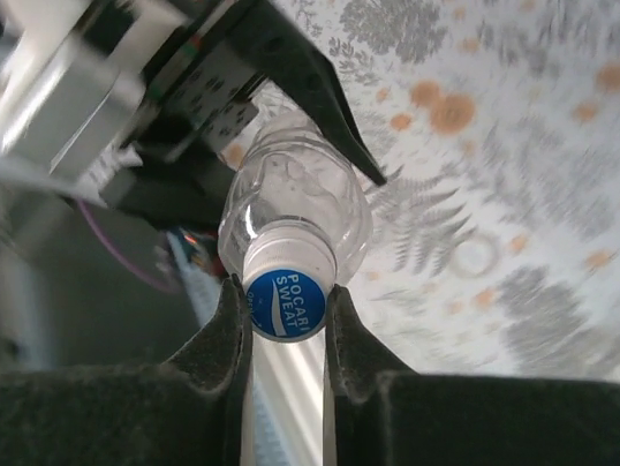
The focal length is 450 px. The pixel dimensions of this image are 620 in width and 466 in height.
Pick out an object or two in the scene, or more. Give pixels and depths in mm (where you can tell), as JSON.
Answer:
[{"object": "blue cap", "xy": [287, 302], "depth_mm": 137}, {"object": "clear bottle", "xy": [296, 203]}]

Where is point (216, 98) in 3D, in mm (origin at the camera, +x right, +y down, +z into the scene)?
(-43, -61, 206)

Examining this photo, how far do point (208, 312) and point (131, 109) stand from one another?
1.568ft

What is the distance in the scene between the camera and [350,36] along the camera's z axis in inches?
22.45

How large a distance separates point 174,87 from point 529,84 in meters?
0.387

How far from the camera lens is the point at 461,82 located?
0.480 metres

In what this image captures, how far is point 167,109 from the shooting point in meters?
0.185

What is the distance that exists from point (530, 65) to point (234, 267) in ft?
1.317

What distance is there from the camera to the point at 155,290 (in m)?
0.645

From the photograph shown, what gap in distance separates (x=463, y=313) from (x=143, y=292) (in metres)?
0.450

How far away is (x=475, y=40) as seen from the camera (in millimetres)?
483

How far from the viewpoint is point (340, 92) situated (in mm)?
216

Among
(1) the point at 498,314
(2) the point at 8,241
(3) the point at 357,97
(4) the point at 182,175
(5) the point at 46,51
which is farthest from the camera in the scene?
(2) the point at 8,241

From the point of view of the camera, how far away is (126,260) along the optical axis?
69.1 centimetres

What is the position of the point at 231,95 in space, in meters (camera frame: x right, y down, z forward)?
(-0.037, -0.065, 0.213)

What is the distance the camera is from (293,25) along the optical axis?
6.75 inches

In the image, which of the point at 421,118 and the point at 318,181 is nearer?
the point at 318,181

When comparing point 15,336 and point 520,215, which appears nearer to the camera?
point 520,215
